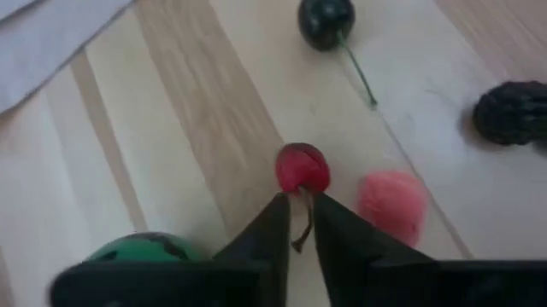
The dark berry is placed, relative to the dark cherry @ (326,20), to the right in this shot.
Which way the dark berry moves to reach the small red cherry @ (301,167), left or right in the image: left.
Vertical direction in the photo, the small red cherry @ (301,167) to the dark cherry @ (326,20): up.
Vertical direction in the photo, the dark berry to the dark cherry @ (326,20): up.
